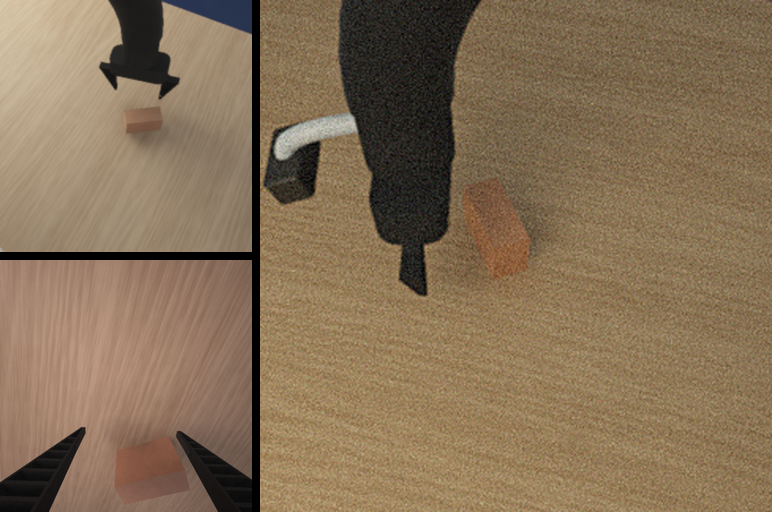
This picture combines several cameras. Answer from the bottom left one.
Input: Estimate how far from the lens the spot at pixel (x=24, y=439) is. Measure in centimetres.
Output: The depth of the spot at pixel (x=24, y=439) is 15 cm.
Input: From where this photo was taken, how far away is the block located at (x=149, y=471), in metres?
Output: The distance between the lens and the block located at (x=149, y=471) is 0.12 m.
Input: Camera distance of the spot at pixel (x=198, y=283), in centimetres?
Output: Along the camera's viewing axis, the spot at pixel (x=198, y=283) is 10 cm out.
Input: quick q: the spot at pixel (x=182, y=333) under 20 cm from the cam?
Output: Yes.
